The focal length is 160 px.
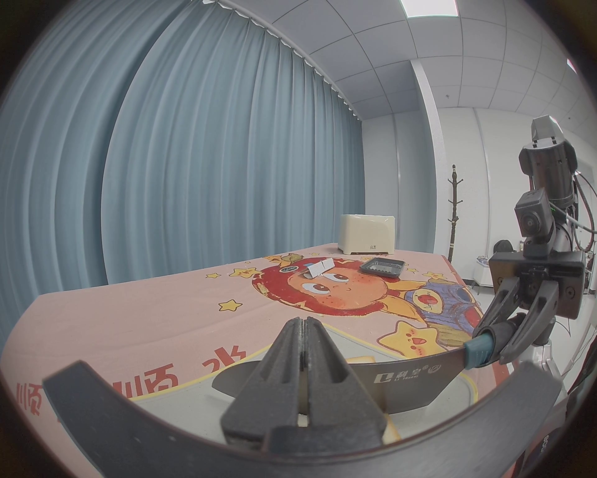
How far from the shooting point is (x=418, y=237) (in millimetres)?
2259

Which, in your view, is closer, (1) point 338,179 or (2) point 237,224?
(2) point 237,224

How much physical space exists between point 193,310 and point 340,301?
235 mm

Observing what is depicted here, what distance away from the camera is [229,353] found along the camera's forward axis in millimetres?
135

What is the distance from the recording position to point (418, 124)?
6.502ft

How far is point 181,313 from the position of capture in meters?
0.19

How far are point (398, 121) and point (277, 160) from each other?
2660 mm

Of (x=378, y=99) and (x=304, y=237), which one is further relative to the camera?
(x=378, y=99)

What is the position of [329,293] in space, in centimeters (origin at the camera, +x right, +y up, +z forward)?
(5.9, -10.3, 28.6)

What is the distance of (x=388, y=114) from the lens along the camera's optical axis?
2.29 meters

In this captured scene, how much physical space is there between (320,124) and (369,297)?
6.392 ft

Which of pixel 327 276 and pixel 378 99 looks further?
pixel 378 99

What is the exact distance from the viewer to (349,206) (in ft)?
7.46

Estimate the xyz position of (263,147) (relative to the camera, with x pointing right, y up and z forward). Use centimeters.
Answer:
(-25.2, 66.6, 108.1)

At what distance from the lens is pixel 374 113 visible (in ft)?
7.67

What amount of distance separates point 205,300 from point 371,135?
3483 mm

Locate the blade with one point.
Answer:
[404,380]

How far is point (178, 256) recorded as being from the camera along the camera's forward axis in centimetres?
74.1
